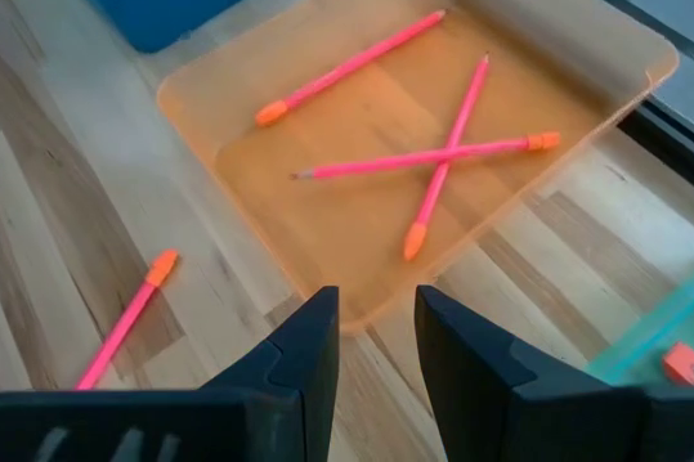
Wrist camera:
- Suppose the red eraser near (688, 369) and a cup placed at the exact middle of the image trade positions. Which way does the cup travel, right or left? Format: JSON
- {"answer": "right"}
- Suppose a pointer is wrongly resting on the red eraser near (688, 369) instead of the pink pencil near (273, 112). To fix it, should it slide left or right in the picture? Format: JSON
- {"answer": "left"}
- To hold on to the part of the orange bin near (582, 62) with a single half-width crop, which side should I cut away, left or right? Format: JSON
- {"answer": "left"}
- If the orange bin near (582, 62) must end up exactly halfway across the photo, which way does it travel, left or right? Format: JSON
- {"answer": "left"}
